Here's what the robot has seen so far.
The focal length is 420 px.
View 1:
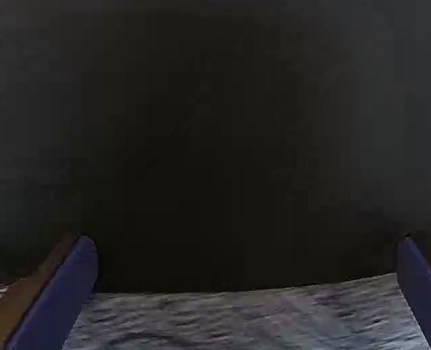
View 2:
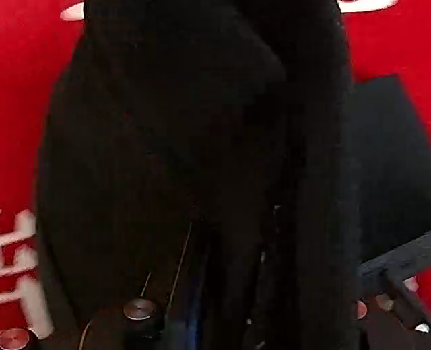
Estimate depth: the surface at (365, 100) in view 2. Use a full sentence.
The camera depth at the surface at (365, 100) in view 2 is 32.3 cm.

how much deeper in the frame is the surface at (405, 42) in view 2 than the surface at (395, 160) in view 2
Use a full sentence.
From the camera, the surface at (405, 42) in view 2 is more distant than the surface at (395, 160) in view 2 by 9.9 cm.

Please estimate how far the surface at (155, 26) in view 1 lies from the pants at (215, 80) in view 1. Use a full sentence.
Measured point to point, the surface at (155, 26) in view 1 and the pants at (215, 80) in view 1 are 3.0 cm apart.

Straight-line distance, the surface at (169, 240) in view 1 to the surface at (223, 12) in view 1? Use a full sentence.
The real-world distance between the surface at (169, 240) in view 1 and the surface at (223, 12) in view 1 is approximately 7.9 cm.

